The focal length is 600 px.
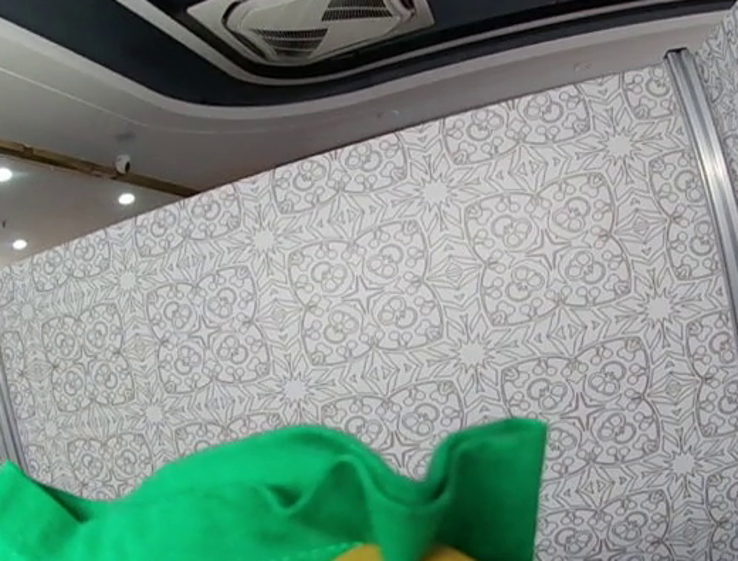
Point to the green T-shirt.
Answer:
[217, 548]

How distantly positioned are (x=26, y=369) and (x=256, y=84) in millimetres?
2205

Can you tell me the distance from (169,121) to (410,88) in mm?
1146

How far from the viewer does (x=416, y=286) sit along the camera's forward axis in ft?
2.384

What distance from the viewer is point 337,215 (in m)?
0.750

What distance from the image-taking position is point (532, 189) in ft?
2.249

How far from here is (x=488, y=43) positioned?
2.510m

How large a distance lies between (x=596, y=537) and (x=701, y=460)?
170 mm

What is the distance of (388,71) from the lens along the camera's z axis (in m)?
2.633

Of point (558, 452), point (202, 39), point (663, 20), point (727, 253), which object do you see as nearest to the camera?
point (727, 253)

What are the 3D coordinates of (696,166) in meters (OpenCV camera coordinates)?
(0.393, -0.138, 0.633)

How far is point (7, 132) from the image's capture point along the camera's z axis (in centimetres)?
214.1

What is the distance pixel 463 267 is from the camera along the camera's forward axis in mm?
711

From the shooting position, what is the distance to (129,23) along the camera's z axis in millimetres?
2211

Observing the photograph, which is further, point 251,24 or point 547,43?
point 547,43

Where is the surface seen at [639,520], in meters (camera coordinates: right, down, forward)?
(0.345, 0.313, 0.669)

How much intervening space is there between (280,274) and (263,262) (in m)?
0.030

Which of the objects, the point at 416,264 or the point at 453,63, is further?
the point at 453,63
